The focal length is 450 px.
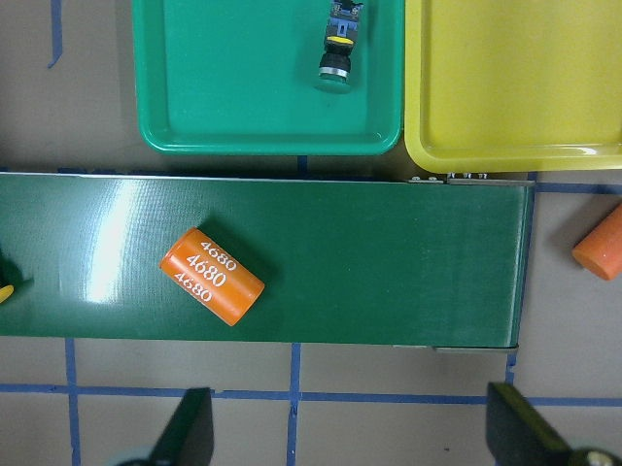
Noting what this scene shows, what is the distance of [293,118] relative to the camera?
0.451 meters

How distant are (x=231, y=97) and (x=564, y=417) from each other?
50.3cm

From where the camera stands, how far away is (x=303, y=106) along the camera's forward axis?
1.472ft

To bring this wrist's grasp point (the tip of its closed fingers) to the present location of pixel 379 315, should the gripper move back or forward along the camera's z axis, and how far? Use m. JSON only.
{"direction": "forward", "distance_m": 0.254}

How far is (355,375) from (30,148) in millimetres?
413

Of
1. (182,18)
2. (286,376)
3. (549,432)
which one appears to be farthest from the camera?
(286,376)

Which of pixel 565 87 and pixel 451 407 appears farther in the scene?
pixel 451 407

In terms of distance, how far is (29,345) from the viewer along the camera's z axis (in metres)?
0.488

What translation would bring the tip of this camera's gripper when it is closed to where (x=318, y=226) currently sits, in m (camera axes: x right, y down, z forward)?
(-0.007, -0.063, 0.242)

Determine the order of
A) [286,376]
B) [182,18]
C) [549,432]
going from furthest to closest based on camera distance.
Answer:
1. [286,376]
2. [182,18]
3. [549,432]

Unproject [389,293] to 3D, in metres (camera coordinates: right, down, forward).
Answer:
(0.069, 0.055, 0.411)

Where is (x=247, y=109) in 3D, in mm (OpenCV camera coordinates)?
(-65, -123, 449)

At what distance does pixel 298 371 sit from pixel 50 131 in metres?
0.358

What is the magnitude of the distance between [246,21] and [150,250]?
23.7 centimetres

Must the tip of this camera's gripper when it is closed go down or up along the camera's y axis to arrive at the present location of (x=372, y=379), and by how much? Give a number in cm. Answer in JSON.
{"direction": "down", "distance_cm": 10.3}

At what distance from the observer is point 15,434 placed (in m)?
0.506

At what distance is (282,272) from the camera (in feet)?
1.343

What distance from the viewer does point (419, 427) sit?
1.660ft

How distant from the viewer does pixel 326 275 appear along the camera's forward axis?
0.409m

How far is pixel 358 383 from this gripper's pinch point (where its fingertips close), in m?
0.356

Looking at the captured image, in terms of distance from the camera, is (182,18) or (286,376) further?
(286,376)

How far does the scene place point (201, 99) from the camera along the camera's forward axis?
44.7 centimetres

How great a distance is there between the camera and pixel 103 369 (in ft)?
1.618

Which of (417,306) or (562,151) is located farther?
(562,151)

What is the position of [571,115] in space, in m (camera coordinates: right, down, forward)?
(0.259, -0.118, 0.451)

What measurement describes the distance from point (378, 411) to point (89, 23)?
500 mm

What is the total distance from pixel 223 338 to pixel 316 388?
140 millimetres
